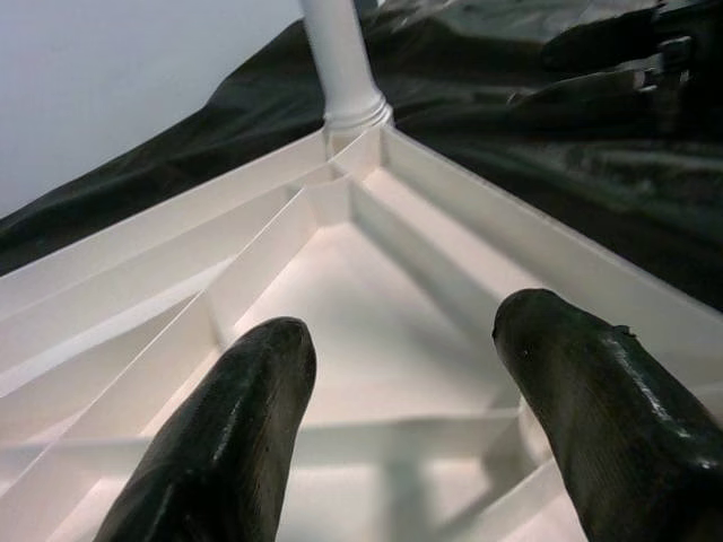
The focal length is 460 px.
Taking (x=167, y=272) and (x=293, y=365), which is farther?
(x=167, y=272)

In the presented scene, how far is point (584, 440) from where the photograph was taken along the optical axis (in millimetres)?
70

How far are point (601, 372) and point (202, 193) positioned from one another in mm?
314

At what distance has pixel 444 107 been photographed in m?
0.426

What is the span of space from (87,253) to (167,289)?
6.2 centimetres

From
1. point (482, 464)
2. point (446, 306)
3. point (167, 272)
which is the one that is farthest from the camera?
point (167, 272)

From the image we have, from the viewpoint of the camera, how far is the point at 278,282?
0.286m

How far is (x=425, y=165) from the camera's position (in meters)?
0.304

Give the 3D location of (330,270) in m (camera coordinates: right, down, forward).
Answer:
(-0.022, 0.000, 0.279)

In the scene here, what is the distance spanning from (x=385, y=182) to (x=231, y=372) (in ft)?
0.920

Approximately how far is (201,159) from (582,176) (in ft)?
1.082

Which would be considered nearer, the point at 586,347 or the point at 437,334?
the point at 586,347

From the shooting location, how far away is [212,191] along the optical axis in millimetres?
334

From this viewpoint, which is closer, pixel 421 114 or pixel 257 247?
pixel 257 247

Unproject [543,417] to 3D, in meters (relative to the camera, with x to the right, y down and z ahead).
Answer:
(0.033, 0.028, 0.086)

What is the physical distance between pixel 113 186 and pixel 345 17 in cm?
29.4

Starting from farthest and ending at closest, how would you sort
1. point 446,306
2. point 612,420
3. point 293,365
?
1. point 446,306
2. point 293,365
3. point 612,420

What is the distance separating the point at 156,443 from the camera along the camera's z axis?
0.063 m

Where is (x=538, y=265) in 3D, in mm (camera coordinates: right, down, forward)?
(86, -2, 230)

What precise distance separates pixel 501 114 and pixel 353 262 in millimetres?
208

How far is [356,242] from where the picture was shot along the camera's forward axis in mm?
288

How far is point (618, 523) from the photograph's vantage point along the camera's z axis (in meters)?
0.063

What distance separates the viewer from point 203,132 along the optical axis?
480 mm
